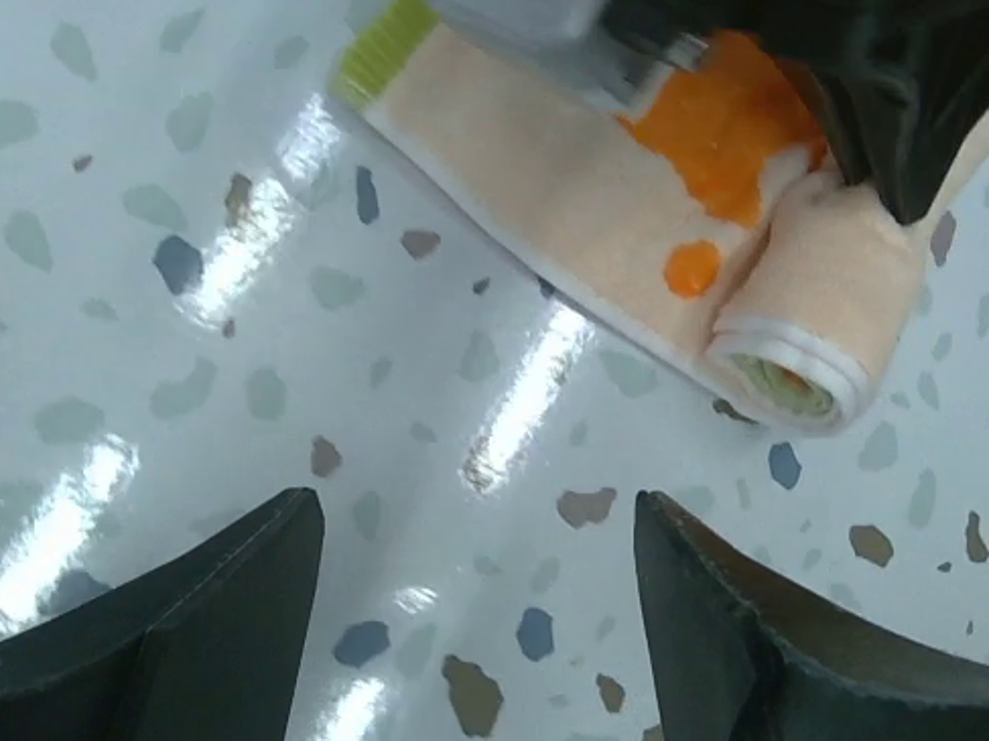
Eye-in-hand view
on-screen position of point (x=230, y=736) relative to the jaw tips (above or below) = Below.
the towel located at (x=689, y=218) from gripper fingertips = 14 centimetres.
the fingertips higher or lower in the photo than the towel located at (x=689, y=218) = Lower.
